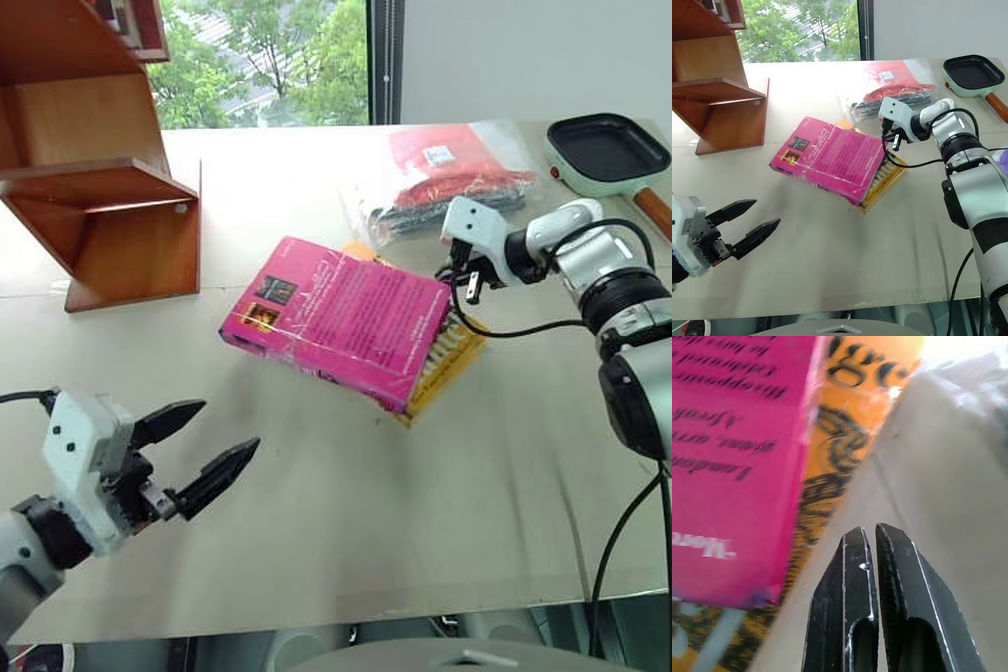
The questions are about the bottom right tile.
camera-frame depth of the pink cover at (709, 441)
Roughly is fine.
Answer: Approximately 84 mm.
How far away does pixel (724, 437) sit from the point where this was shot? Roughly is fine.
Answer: About 85 mm.
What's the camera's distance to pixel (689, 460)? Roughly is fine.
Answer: The camera is 81 mm from pixel (689, 460).
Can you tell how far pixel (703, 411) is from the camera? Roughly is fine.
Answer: It's roughly 87 mm from the lens.
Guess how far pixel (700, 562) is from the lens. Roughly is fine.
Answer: Depth: 75 mm.
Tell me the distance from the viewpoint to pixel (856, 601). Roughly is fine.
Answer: Somewhere near 61 mm.
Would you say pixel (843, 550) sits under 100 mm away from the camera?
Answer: Yep
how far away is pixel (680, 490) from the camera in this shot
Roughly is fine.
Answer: 79 mm.
